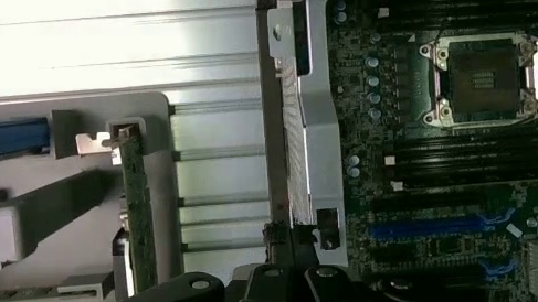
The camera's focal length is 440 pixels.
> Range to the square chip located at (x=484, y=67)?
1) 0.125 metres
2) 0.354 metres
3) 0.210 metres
2) 0.354 metres
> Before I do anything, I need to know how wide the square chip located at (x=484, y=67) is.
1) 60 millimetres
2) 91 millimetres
1) 60 millimetres
